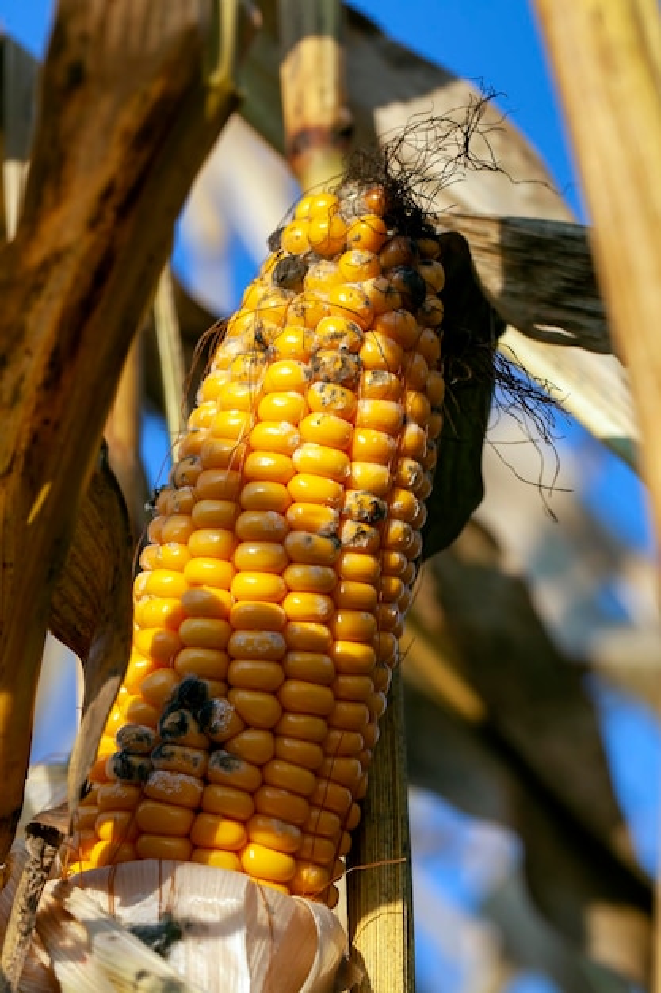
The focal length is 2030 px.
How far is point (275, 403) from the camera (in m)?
0.433
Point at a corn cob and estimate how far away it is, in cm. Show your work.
Position in the image: (281, 562)
Opposite edges: (205, 860), (376, 187)
Apparent span = √((376 − 205)² + (860 − 187)²) = 694 px
Actual span ≈ 14.5 cm
Depth = focal length × actual span ÷ apparent span = 2030 × 14.5 ÷ 694 = 42.4 cm
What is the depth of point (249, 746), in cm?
41.0
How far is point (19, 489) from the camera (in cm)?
36.0
